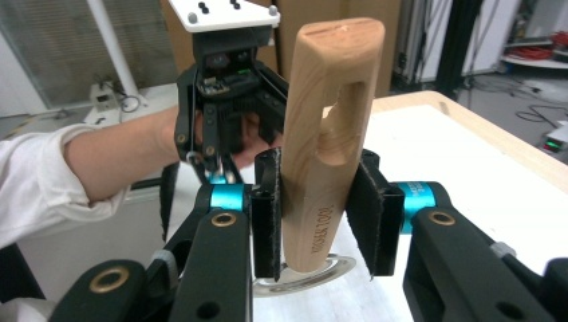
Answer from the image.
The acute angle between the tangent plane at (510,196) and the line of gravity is 90 degrees.
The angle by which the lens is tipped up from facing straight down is 56 degrees.
